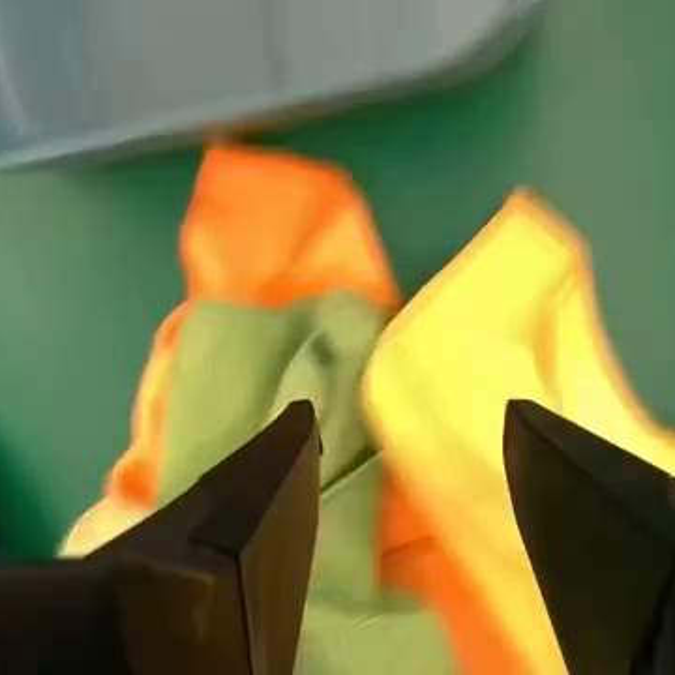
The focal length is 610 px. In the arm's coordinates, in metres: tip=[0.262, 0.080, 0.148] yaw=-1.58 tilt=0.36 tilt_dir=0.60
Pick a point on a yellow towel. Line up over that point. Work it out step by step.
Yellow towel: pixel (505, 375)
Going straight down, the gripper lands at: (445, 370)
Gap right in the picture ≈ 0.020 m
Gap up in the picture ≈ -0.002 m
Picture right, in the arm's axes = (cos(yaw), sin(yaw)) = (cos(-1.58), sin(-1.58)) = (-0.009, -1.000)
Picture up, in the arm's axes = (-sin(yaw), cos(yaw)) = (1.000, -0.009)
Move = gap right * picture right + gap up * picture up = 0.020 * (-0.009, -1.000) + (-0.002) * (1.000, -0.009) = (-0.002, -0.020) m
Goal = tip + move = (0.262, 0.080) + (-0.002, -0.020) = (0.260, 0.060) m
Distance to move = sqrt((-0.002)^2 + (-0.020)^2) = 0.02010 m
Lined up to begin with (within 0.02 m)? 0.02010 >= 0.02, so no
